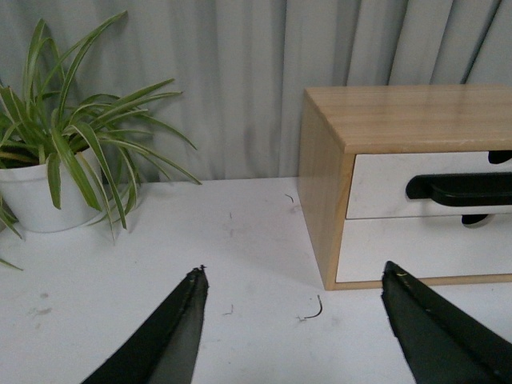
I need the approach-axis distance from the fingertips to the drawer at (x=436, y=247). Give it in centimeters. Around 22.1 centimeters.
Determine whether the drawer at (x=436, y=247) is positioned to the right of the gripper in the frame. Yes.
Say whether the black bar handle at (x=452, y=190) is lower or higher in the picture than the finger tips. Higher.
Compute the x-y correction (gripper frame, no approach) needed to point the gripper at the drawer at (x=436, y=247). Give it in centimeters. Right: 20.7 centimeters / down: 17.4 centimeters.
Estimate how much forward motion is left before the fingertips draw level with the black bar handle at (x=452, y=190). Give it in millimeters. Around 197 millimeters.
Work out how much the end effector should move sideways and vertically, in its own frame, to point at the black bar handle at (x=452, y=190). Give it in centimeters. Right: 18.6 centimeters / down: 8.2 centimeters.
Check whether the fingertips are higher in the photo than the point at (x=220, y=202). No.
